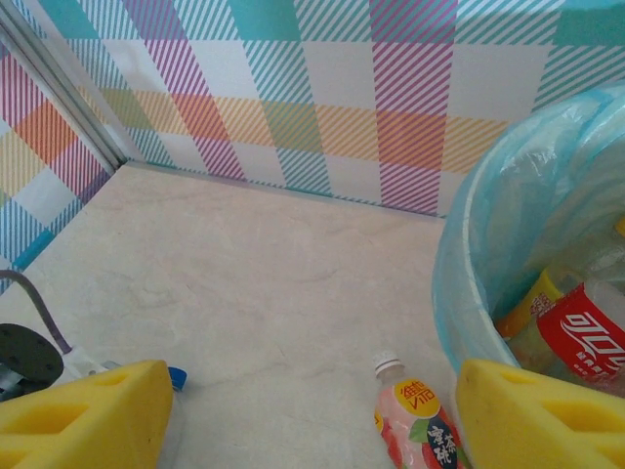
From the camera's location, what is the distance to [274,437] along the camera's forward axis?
1.413 feet

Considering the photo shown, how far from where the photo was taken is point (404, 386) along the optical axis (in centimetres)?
37.9

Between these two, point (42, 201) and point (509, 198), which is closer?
point (509, 198)

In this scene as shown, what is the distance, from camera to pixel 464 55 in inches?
15.54

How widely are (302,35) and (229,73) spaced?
0.455 feet

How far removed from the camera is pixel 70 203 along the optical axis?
79.5 centimetres

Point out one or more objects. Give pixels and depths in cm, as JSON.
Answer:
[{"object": "red-label bottle", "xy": [586, 331], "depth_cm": 26.6}, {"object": "orange bottle", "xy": [532, 301], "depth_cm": 35.3}]

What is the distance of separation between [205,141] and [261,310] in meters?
0.33

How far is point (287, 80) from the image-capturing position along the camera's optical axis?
1.676 feet

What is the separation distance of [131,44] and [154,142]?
213 millimetres

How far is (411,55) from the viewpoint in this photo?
0.42 metres

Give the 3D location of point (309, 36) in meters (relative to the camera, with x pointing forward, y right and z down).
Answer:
(0.449, 0.001, -0.234)

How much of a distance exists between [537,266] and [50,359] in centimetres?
39.8

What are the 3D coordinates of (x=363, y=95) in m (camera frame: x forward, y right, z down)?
(0.481, 0.070, -0.177)

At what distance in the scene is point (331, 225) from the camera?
0.60m

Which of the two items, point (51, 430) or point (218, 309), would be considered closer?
point (51, 430)

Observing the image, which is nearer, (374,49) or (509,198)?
(509,198)

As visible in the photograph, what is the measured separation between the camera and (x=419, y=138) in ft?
1.64
